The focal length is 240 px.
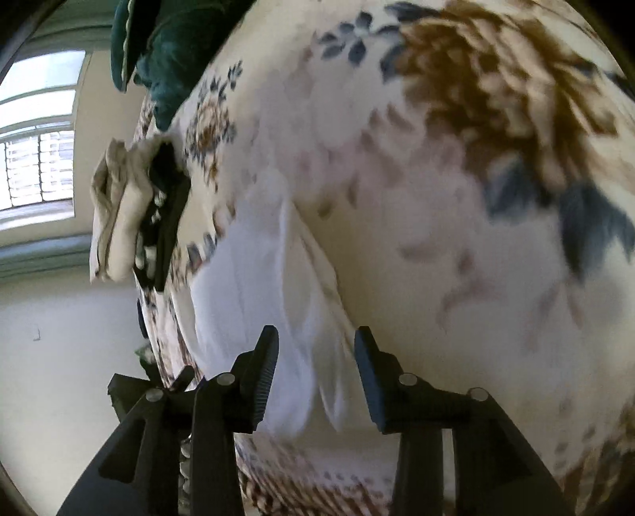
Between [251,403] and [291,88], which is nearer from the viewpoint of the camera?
[251,403]

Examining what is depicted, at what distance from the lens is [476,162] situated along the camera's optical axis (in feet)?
0.33

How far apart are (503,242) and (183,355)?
0.58 m

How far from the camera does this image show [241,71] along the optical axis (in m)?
0.24

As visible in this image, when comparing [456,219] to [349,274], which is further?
[349,274]

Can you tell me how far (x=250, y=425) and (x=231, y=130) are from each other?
1.037 feet

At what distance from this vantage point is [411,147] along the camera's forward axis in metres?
0.13

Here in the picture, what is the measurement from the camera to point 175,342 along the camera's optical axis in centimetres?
50.5

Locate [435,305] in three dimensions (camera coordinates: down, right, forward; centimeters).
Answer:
(2.1, 7.1, 12.8)

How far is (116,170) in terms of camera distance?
0.30 metres

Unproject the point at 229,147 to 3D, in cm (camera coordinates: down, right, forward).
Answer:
(-15.6, -10.6, 27.0)

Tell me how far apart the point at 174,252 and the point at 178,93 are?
0.36 metres

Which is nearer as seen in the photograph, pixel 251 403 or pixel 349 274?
pixel 251 403

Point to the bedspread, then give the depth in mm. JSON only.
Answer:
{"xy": [457, 199], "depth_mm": 113}

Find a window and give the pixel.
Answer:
(40, 159)

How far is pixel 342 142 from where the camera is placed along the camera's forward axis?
16.1 centimetres

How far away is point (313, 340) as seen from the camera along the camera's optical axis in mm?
185

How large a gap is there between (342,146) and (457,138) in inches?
3.30

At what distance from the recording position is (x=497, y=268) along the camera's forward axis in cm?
10.1
